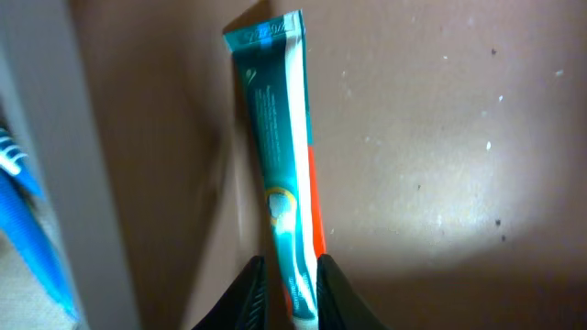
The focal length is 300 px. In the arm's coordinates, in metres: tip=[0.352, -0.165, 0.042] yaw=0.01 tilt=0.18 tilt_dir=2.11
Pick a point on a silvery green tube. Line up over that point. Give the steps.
Silvery green tube: pixel (266, 45)
Going straight down, the gripper lands at: (302, 207)
Offset right in the picture: about -0.006 m
Offset up in the picture: about 0.067 m
Picture right, in the arm's axes = (cos(yaw), sin(yaw)) = (cos(0.01), sin(0.01)) = (1.000, 0.010)
Picture up, in the arm's axes = (-sin(yaw), cos(yaw)) = (-0.010, 1.000)
Move = offset right * picture right + offset up * picture up = -0.006 * (1.000, 0.010) + 0.067 * (-0.010, 1.000) = (-0.007, 0.067) m
New position = tip + move = (0.352, -0.165) + (-0.007, 0.067) = (0.345, -0.098) m
Length of the move = sqrt((-0.007)^2 + 0.067^2) = 0.067 m
Lined up already (within 0.02 m)? 0.067 >= 0.02, so no
